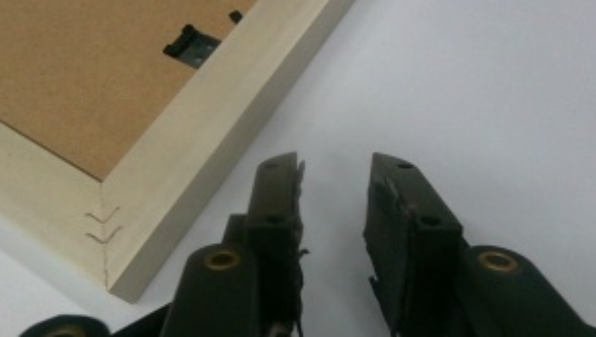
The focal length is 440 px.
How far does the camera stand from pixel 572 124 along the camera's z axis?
15.1 centimetres

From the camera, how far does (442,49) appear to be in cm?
16.8

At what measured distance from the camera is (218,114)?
13.7 centimetres

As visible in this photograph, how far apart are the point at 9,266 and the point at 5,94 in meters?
0.060

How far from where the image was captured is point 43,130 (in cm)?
13.5

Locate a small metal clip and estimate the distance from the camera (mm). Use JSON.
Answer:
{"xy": [192, 43], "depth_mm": 166}

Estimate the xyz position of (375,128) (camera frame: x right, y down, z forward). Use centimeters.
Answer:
(2.6, -1.4, 15.2)

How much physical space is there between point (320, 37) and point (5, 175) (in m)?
0.114

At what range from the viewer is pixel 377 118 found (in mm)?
155

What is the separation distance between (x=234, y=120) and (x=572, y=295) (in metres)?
0.110

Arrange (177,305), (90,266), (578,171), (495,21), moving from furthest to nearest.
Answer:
(495,21)
(578,171)
(90,266)
(177,305)

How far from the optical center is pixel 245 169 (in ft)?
0.478

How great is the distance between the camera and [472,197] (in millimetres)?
140

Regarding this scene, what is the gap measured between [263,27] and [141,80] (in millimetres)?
47

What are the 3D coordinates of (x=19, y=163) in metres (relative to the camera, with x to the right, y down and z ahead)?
(-0.084, -0.002, 0.131)

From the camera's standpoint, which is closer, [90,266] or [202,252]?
[202,252]

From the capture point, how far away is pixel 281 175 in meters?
0.090

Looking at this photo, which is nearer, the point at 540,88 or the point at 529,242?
the point at 529,242
